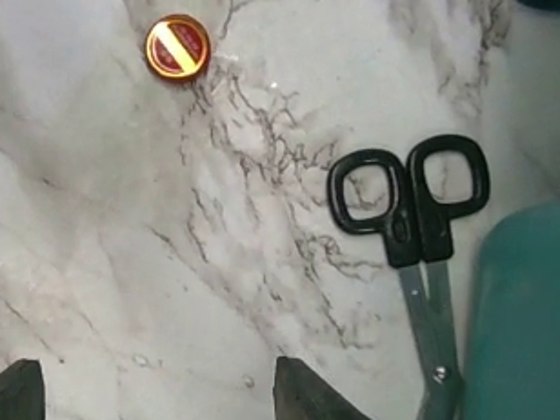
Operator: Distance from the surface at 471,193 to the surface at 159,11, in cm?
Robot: The distance separating the surface at 159,11 and the surface at 471,193 is roughly 14.3 cm.
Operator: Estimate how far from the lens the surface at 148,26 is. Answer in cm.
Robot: The surface at 148,26 has a depth from the camera of 28.9 cm.
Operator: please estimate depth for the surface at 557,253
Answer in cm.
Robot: The surface at 557,253 is at a depth of 21.9 cm.
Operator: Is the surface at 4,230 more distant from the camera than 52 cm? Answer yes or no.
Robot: No.
